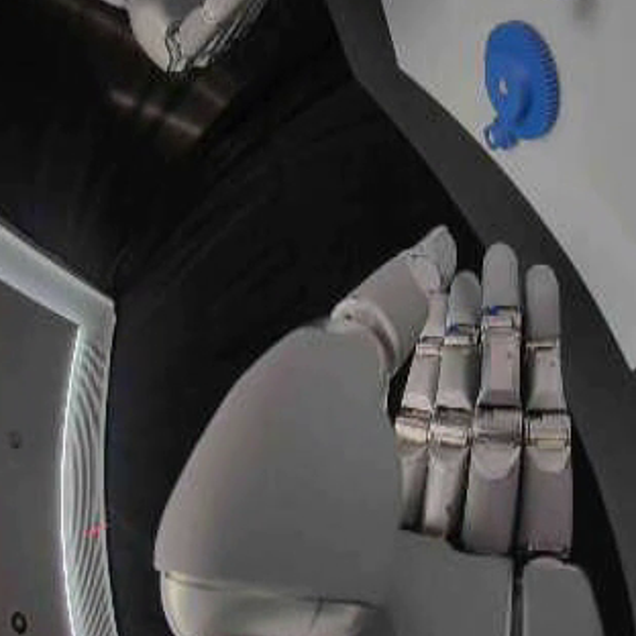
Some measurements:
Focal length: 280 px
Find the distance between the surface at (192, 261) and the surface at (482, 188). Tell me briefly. From the surface at (192, 261) to the surface at (482, 188) it is 127.8 centimetres.
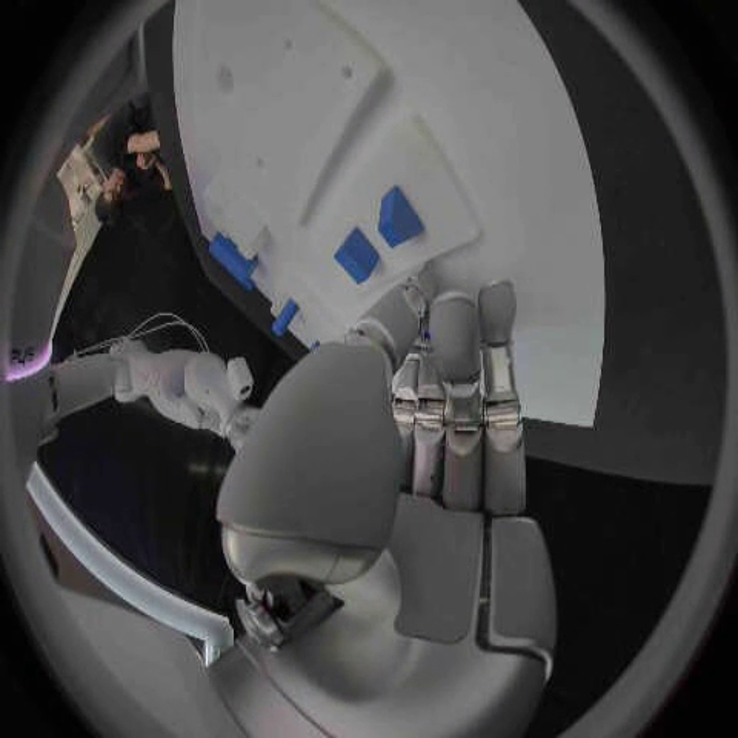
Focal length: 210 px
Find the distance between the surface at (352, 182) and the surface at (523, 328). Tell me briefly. From the surface at (352, 182) to the surface at (523, 328) it is 11.6 centimetres.
